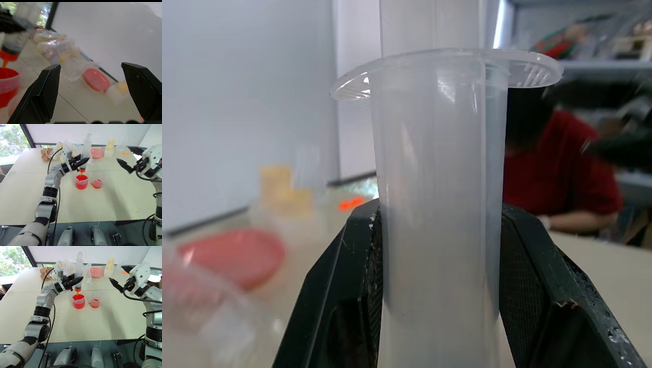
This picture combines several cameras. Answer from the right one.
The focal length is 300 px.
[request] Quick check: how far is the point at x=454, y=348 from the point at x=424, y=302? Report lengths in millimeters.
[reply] Roughly 16 millimeters.
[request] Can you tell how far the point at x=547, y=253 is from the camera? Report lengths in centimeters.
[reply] Roughly 6.5 centimeters.
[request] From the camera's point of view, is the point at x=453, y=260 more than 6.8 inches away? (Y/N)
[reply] N.
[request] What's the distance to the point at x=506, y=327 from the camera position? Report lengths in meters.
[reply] Roughly 0.078 meters.
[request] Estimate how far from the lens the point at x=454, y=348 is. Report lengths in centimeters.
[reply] Roughly 8.2 centimeters.
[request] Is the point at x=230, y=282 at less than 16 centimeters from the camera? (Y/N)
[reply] N.
